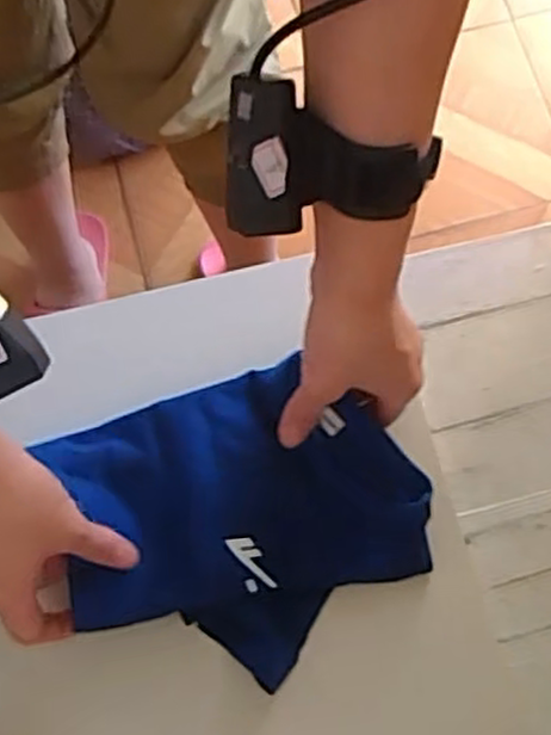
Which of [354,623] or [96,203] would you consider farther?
[96,203]

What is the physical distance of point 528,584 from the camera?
0.526 m

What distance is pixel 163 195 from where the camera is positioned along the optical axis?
1.172 meters

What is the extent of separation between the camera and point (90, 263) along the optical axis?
1.082 metres

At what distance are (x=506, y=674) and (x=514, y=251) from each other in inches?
11.70

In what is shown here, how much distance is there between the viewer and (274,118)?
39.3 centimetres

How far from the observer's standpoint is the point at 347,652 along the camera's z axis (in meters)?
0.504

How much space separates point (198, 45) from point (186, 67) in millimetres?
18

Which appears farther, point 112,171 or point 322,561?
point 112,171

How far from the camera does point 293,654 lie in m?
0.503

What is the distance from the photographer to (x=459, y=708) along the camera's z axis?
49.5 cm

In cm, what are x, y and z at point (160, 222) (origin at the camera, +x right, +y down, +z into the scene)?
(-14.5, -18.6, 116.2)

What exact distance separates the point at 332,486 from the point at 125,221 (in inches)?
28.71

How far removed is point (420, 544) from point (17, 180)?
57.9 centimetres

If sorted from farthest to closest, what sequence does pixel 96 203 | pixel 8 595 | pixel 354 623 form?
1. pixel 96 203
2. pixel 354 623
3. pixel 8 595

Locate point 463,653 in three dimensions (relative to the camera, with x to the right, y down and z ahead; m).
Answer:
(0.118, 0.179, 0.509)

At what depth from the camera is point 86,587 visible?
1.669ft

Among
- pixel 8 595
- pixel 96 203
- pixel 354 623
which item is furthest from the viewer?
pixel 96 203

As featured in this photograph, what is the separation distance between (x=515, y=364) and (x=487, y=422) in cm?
4.7

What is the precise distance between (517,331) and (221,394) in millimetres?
212

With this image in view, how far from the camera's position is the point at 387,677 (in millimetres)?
499

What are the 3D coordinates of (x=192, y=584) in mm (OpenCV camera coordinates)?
(-48, 132, 512)

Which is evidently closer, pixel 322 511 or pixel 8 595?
pixel 8 595
